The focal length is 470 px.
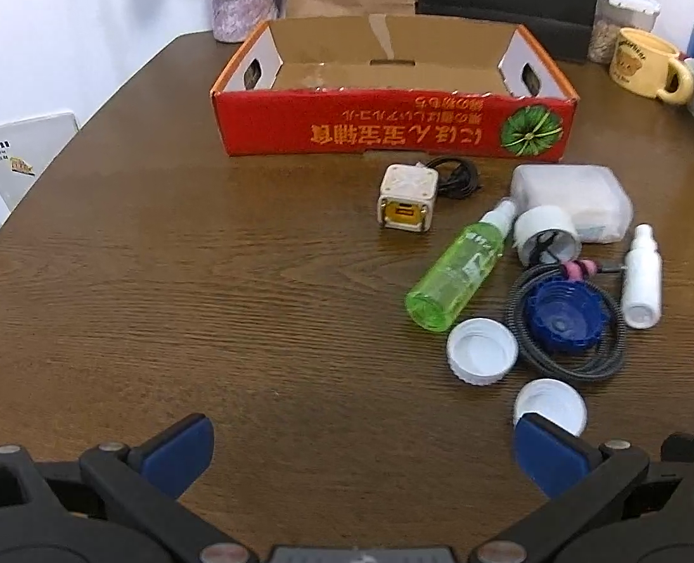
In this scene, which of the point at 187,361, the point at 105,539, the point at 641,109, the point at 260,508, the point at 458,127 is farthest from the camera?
the point at 641,109

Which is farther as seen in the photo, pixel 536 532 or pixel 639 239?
pixel 639 239

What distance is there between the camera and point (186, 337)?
0.30m

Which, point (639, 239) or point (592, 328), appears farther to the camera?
point (639, 239)

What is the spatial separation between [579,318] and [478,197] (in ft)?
0.48

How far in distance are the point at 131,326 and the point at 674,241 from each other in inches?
17.72

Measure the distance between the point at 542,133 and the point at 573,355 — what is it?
222 mm

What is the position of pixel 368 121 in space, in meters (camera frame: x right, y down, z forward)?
(0.018, -0.142, 0.404)

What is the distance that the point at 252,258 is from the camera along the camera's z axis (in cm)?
35.0

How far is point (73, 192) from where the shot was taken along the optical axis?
43.1cm

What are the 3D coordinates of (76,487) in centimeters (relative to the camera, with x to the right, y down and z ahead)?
(-5.7, 4.2, 8.0)

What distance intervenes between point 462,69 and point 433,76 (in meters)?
0.05

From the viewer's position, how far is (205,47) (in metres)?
0.67

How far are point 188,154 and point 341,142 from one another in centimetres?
15.9

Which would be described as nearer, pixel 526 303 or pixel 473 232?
pixel 526 303

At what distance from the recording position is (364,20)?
1.754 ft

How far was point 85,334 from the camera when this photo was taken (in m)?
0.31

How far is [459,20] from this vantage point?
522 mm

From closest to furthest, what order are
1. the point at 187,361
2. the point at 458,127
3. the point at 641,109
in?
the point at 187,361 → the point at 458,127 → the point at 641,109

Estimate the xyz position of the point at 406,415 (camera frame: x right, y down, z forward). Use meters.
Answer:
(0.034, 0.076, 0.262)

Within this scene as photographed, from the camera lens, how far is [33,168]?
1.05 metres

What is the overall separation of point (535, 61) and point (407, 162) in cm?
21.1

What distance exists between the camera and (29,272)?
0.36m
